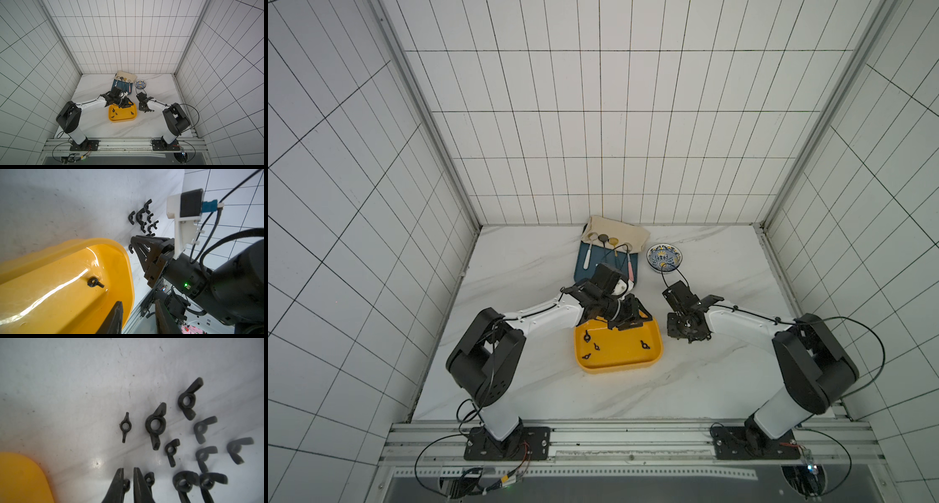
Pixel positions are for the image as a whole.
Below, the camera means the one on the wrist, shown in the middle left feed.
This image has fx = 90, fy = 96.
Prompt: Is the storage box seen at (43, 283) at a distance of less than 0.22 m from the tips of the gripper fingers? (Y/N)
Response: Y

